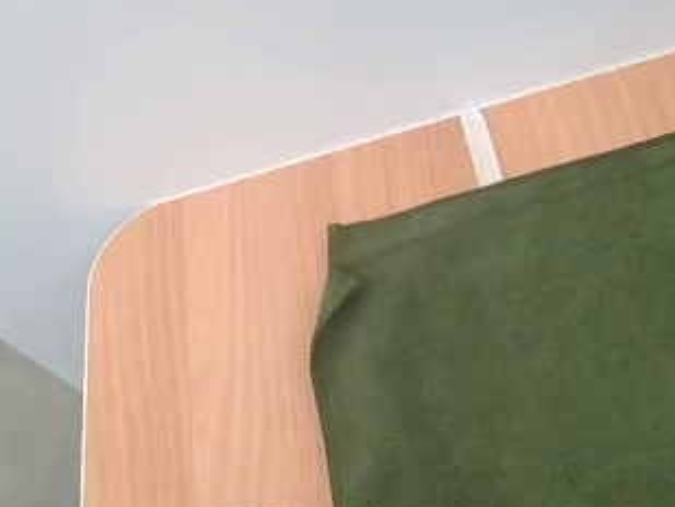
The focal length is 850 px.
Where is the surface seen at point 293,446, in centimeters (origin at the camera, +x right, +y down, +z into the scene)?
(-1.9, 8.6, 37.1)

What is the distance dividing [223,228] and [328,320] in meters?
0.09

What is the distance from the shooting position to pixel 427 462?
346 mm

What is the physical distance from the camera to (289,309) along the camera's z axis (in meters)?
0.41

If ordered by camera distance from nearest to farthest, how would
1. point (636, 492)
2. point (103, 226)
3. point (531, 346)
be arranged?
1. point (636, 492)
2. point (531, 346)
3. point (103, 226)

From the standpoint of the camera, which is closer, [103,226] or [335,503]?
[335,503]

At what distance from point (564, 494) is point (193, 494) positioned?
0.16 meters

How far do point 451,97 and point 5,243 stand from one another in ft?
0.86

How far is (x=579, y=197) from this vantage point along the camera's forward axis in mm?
391

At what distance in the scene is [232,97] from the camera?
41.7cm

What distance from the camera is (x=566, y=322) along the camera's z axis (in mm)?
360

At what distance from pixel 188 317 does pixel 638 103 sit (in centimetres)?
24.3

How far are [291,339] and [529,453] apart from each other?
0.12 meters

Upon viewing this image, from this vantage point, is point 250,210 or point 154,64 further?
point 250,210

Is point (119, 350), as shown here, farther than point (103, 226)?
No

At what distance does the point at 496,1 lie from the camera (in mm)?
389

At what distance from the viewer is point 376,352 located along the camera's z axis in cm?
37.9

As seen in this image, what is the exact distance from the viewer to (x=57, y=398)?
4.499 ft

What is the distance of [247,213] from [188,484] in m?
0.15

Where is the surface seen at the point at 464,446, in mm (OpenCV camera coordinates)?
(52, 80, 345)

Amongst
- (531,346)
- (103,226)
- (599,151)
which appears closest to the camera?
(531,346)

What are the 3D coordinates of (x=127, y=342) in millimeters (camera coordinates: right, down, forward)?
(-107, 46, 430)

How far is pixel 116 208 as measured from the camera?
0.47 metres
